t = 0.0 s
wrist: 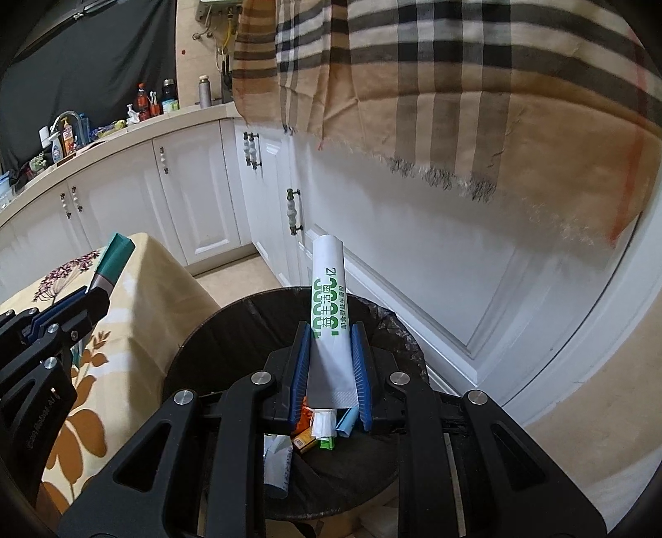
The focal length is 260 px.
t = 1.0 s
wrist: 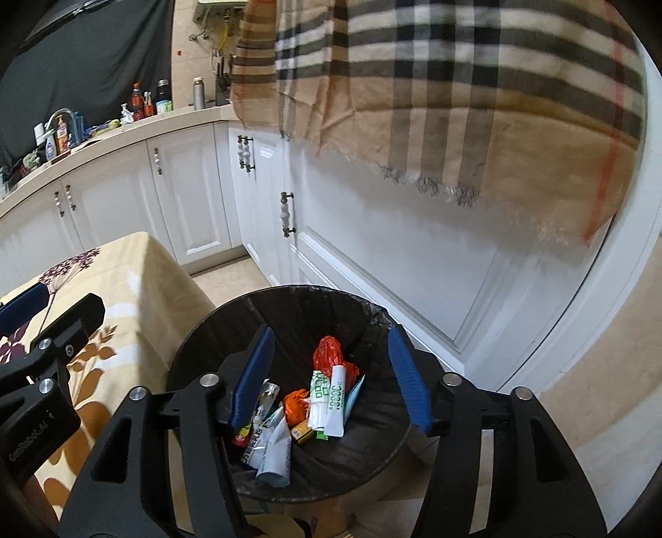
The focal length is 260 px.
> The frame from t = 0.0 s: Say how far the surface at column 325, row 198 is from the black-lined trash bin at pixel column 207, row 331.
317 mm
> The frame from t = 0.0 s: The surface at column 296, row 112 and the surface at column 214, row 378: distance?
387 mm
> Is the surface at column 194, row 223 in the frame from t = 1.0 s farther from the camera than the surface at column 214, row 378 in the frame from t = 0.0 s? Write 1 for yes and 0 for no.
1
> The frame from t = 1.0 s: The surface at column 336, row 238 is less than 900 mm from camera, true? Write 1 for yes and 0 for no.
1
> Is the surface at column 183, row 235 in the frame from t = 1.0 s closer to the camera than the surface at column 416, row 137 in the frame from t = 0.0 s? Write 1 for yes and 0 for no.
0
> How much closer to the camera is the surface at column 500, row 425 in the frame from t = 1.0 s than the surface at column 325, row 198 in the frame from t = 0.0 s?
415 mm
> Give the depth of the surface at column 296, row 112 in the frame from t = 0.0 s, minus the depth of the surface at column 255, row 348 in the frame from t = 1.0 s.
236 mm
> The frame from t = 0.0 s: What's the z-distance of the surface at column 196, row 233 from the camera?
1063 mm
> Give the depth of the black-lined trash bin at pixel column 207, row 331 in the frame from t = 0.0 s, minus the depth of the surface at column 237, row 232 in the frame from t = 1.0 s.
-929 mm
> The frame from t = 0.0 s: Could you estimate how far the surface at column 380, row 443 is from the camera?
203 mm
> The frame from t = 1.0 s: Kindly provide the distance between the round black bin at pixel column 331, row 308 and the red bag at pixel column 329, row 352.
62 mm
